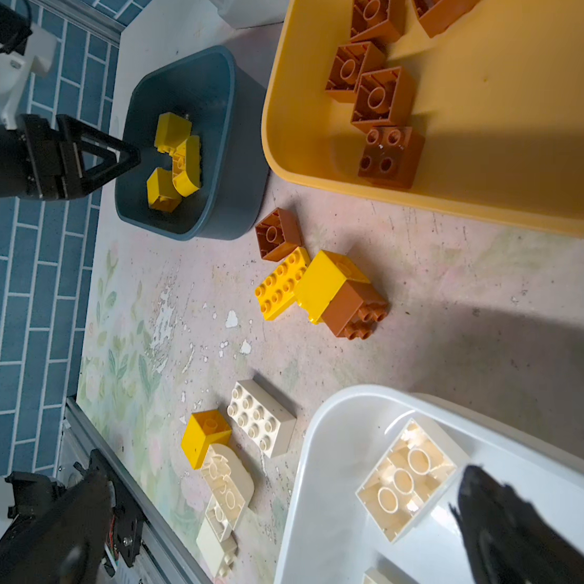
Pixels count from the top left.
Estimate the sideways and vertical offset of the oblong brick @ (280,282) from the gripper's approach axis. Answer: The gripper should go 0.2 in to the right and 2.0 in down.
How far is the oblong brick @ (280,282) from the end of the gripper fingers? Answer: Looks like 8.8 in.
